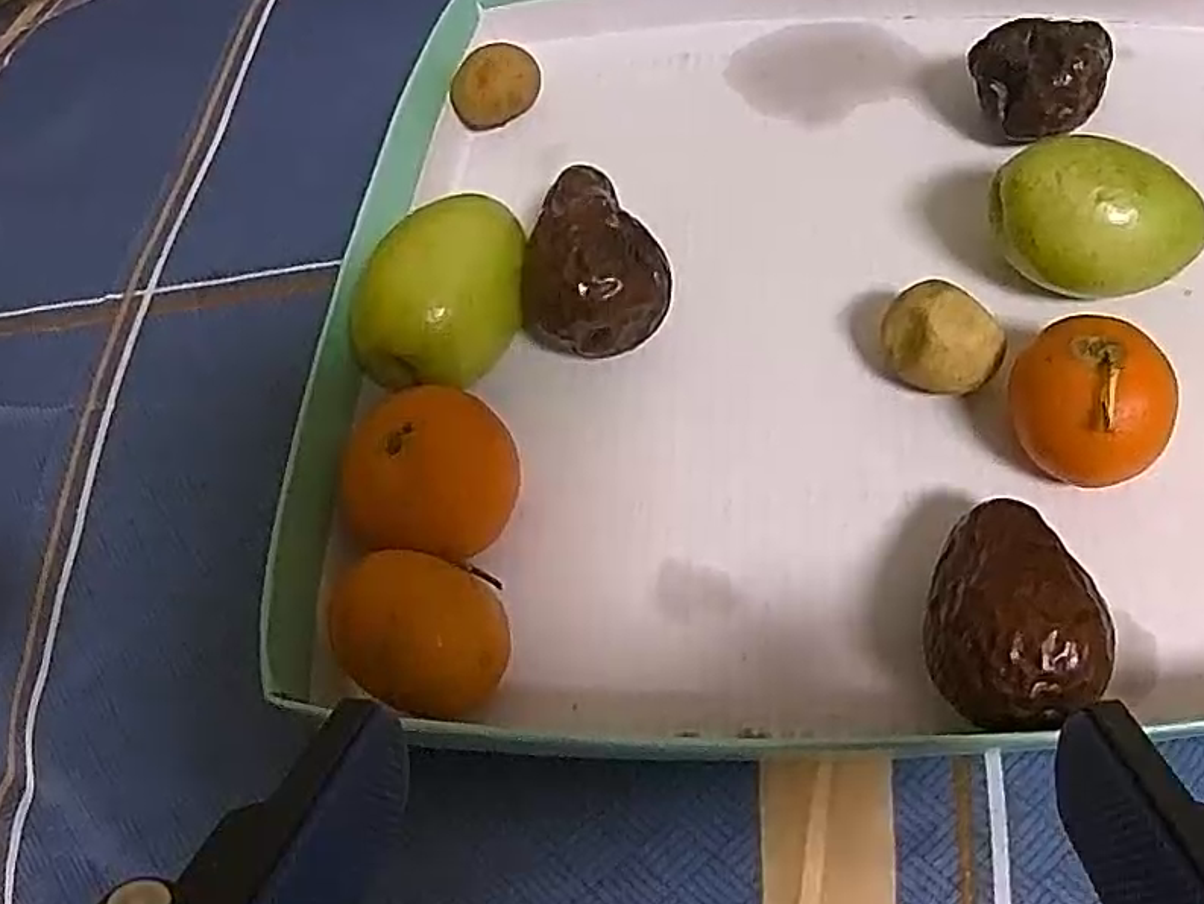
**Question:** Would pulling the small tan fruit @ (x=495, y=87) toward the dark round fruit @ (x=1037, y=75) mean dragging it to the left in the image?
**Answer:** no

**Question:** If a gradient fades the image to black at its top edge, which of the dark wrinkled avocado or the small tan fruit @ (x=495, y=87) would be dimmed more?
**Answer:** the small tan fruit

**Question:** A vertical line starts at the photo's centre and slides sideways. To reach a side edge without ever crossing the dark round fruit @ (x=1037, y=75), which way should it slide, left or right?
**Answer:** left

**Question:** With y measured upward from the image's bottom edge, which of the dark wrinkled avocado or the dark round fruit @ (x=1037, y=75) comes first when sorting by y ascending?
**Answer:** the dark wrinkled avocado

